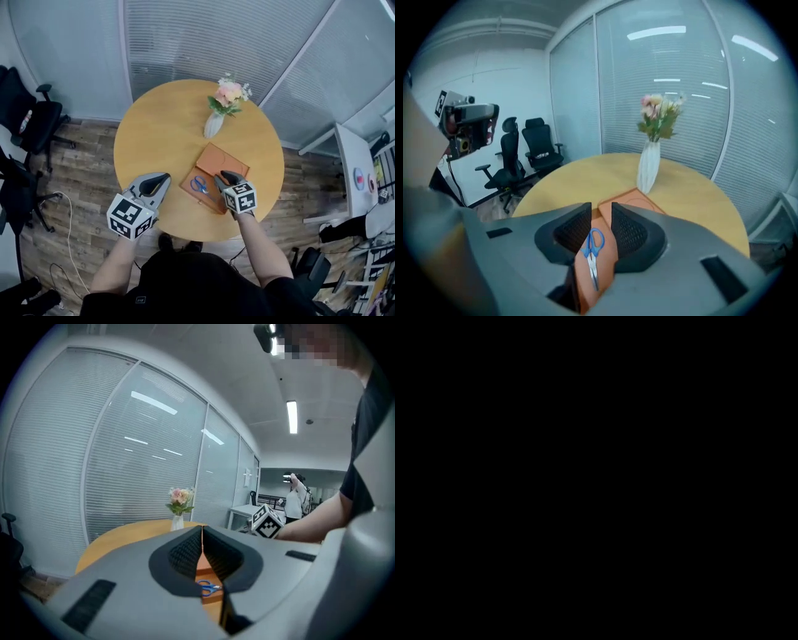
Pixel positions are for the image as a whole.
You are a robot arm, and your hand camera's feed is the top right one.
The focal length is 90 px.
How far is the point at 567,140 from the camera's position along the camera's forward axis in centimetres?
148.8

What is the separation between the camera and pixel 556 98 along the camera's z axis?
1.308 metres

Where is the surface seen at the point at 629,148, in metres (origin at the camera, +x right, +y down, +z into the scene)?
(0.273, -0.083, 0.855)

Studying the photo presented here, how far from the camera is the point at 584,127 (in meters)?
1.132

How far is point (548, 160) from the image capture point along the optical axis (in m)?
1.454

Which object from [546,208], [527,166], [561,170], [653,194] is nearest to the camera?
[546,208]

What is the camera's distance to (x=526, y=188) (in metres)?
1.367

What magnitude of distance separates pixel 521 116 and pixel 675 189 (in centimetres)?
212.1

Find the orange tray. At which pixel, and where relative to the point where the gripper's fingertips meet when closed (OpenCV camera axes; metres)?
(633,200), offset (0.102, 0.070, 0.138)

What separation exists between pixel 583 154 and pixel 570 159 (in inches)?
16.72

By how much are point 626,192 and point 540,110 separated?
6.426 ft

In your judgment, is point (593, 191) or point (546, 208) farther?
point (593, 191)

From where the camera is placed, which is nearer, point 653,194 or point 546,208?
point 546,208

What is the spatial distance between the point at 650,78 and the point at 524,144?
2.012 metres

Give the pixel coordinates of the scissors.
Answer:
[590, 247]

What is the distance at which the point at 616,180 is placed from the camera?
446 millimetres

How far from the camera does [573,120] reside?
122.1cm

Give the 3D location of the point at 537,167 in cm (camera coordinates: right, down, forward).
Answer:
(-96.7, 16.7, 125.8)

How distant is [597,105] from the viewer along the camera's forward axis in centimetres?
89.0
